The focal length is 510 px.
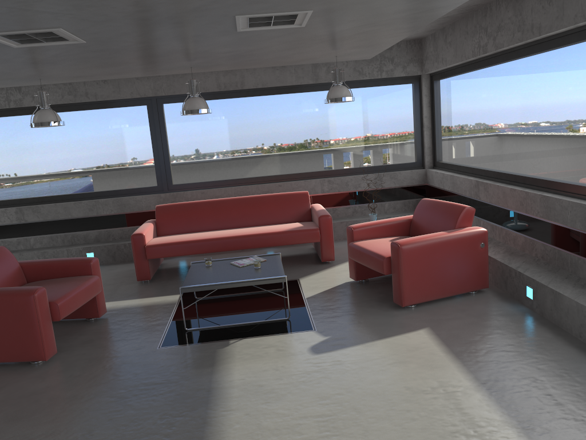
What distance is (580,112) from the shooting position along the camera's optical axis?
4.59 meters

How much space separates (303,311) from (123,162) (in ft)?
14.4

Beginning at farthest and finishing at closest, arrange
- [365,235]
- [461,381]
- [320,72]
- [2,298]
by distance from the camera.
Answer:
[320,72] → [365,235] → [2,298] → [461,381]

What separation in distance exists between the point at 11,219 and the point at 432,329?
662 cm

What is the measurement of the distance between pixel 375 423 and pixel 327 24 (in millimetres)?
3103

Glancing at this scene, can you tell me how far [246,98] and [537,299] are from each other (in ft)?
17.1

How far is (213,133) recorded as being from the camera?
804 centimetres

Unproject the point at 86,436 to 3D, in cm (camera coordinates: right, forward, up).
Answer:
(-132, 324, -138)

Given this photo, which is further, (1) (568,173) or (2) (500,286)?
(2) (500,286)

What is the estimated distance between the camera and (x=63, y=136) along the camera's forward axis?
7858 millimetres

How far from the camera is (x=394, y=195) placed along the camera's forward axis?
8310 mm

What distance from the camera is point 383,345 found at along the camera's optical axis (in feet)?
13.7

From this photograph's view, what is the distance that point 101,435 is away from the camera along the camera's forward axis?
3242 mm

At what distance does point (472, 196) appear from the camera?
6591 mm

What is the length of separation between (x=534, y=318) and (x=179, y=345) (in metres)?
3.14

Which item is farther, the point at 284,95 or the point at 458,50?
the point at 284,95

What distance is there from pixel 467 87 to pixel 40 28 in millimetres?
5326

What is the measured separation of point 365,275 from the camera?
5.82m

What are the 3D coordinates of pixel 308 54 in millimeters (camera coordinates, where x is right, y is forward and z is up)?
(178, 5970, 1942)

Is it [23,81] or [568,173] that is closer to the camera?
[568,173]

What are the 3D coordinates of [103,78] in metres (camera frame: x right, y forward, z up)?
(-2.43, 6.52, 1.82)

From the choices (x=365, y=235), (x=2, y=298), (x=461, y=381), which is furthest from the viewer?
(x=365, y=235)

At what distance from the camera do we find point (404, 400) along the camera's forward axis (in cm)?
334
